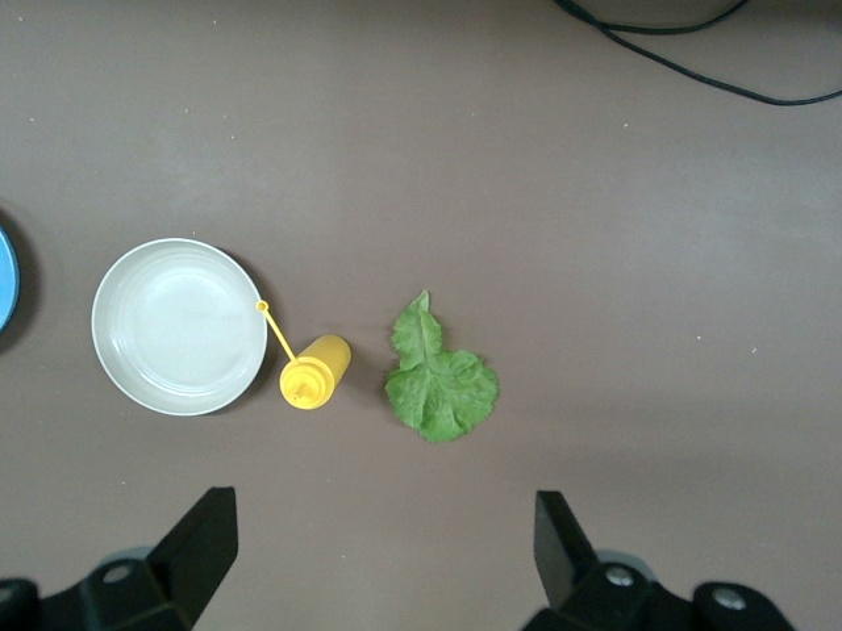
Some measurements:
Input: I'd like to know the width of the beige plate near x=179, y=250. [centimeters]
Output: 19.9 centimeters
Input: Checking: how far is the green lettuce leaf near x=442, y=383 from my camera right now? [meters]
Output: 0.564 meters
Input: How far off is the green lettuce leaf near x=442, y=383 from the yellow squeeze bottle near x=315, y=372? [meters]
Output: 0.178 meters
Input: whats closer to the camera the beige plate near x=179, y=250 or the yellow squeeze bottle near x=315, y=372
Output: the yellow squeeze bottle
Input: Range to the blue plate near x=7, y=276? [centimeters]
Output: 56.3 centimeters
